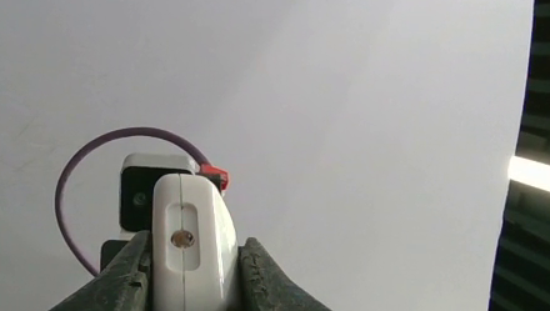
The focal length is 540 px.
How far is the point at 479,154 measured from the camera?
899 mm

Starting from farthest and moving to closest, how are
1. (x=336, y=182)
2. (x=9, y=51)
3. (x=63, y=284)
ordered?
(x=336, y=182), (x=63, y=284), (x=9, y=51)

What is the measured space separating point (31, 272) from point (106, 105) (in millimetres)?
269

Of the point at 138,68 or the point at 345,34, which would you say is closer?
the point at 138,68

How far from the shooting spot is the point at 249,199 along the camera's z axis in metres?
0.810

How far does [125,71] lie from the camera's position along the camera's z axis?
2.374 ft

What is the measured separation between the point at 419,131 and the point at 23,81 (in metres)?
0.581

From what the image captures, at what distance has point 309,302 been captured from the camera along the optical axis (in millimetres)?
96

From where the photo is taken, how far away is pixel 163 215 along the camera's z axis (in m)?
0.122

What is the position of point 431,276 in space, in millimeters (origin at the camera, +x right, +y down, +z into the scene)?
(259, 204, 936)

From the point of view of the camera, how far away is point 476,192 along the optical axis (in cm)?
91.7

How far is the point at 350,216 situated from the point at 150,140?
0.333 m

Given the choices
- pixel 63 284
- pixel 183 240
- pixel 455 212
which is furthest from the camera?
pixel 455 212

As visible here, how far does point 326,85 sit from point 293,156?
0.114 metres

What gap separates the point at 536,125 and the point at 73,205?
2.801 metres

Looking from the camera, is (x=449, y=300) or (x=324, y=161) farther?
(x=449, y=300)

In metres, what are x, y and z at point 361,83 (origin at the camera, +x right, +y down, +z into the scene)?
(0.123, -0.105, 0.817)

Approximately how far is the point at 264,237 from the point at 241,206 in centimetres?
6.3

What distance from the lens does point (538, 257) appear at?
10.121 ft

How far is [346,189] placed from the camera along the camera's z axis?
85.0cm

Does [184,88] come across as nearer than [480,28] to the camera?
Yes

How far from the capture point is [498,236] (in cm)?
95.0

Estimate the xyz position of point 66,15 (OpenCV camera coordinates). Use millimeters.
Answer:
(-274, -184, 689)
